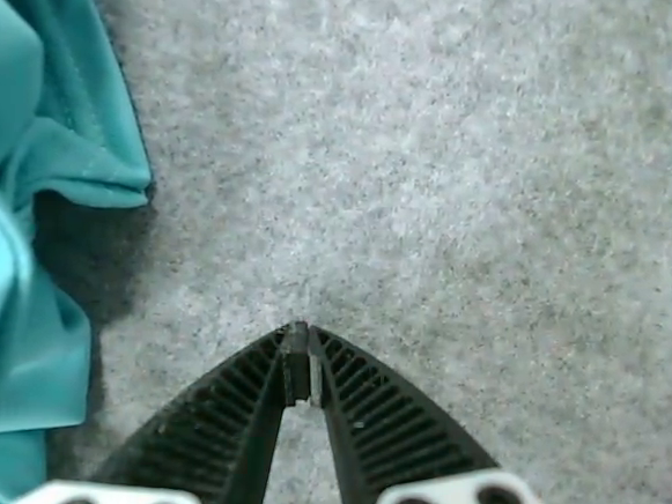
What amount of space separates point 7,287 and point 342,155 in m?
0.08

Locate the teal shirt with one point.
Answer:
(21, 205)

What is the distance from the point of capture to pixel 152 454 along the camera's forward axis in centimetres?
8.4

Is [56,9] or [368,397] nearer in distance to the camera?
[368,397]

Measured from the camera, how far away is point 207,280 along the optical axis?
13.4 cm

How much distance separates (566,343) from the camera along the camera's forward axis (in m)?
0.14

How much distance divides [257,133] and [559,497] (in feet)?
0.41

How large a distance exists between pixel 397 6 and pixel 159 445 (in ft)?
0.37

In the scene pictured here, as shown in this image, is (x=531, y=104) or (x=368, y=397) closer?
(x=368, y=397)

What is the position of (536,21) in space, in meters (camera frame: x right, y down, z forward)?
(0.051, -0.058, 0.134)

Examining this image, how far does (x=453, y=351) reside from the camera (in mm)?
138

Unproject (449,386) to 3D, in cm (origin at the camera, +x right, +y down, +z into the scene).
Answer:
(3.0, 3.5, 13.9)

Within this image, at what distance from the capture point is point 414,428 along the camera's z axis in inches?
3.56

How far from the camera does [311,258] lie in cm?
13.5

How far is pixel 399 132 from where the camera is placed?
134mm

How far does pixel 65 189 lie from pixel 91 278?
0.101 feet

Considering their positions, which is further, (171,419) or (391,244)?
(391,244)

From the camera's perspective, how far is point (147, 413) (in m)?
0.14
